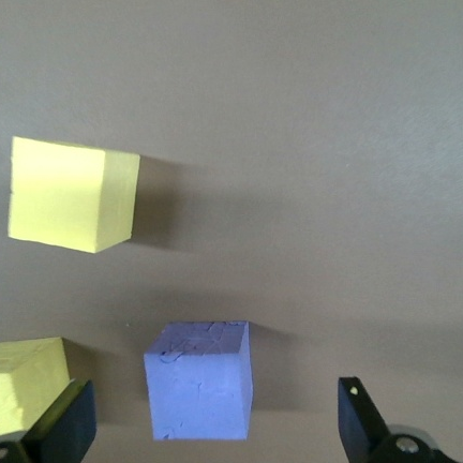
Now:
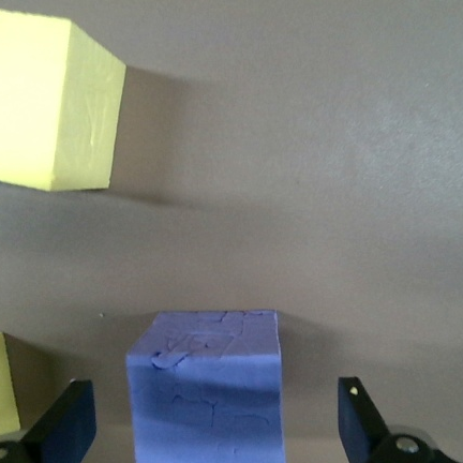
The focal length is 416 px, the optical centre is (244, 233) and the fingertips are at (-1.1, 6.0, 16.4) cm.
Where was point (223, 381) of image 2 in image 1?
[204, 370]
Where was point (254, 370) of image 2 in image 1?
[223, 363]
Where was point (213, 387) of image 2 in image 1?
[198, 374]
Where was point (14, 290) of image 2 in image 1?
[69, 309]
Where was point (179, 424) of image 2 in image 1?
[178, 398]
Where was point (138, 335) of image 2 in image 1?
[152, 340]
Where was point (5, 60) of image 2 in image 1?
[66, 175]
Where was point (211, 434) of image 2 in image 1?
[198, 404]
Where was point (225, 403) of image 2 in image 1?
[206, 384]
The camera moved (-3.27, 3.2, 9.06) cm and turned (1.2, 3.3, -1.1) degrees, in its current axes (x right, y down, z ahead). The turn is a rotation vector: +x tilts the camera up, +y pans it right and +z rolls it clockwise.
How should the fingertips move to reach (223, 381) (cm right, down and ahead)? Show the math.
Match in image 1: (204, 370)
Lens distortion: small
Corrected for the turn = (204, 370) rotated by (-1.2, -3.3, 1.1) degrees = (177, 380)
Disparity in x = 177 - 223 = -46 px
Pixels from centre = 177 - 244 = -67 px
Depth = (focal length * move right - pixels from centre * move ahead) / disparity = (416 * (-3.27) - (-67) * 9.06) / (-46) = (-1360.32 - (-607.02)) / (-46) = -753.3 / (-46) = 16.4 cm
Right of the camera = (x - centre x) * depth / focal length = (223 - 244) * 16.4 / 416 = -0.8 cm
Down from the camera = (y - centre y) * depth / focal length = (381 - 233) * 16.4 / 416 = 5.8 cm
From the fingertips = (right, down, depth) - fingertips = (-0.8, 5.8, 16.4) - (-1.1, 6.0, 16.4) = (0.3, -0.2, 0.0) cm
Between the fingers? yes
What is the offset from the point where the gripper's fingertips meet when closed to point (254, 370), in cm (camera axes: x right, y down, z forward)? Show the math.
Match in image 1: (223, 363)
Lens distortion: small
Corrected for the turn = (223, 363) rotated by (-1.2, -3.3, 1.1) degrees = (196, 373)
Disparity in x = 196 - 254 = -58 px
Pixels from centre = 196 - 244 = -48 px
Depth = (focal length * move right - pixels from centre * move ahead) / disparity = (416 * (-3.27) - (-48) * 9.06) / (-58) = (-1360.32 - (-434.88)) / (-58) = -925.44 / (-58) = 16.0 cm
Right of the camera = (x - centre x) * depth / focal length = (254 - 244) * 16.0 / 416 = 0.4 cm
Down from the camera = (y - centre y) * depth / focal length = (370 - 233) * 16.0 / 416 = 5.3 cm
From the fingertips = (right, down, depth) - fingertips = (0.4, 5.3, 16.0) - (-1.1, 6.0, 16.4) = (1.5, -0.7, -0.4) cm
Between the fingers? yes
